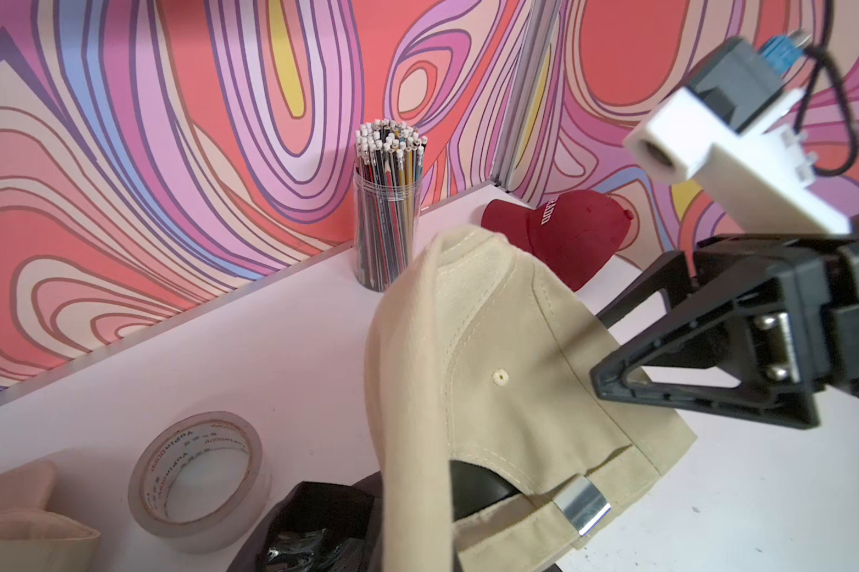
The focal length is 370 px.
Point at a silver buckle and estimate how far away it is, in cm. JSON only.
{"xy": [583, 506], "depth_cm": 17.7}
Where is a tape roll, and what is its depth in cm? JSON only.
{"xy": [199, 481], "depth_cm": 33.6}
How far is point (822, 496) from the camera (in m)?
0.381
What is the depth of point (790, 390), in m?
0.154
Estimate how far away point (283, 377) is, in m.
0.421
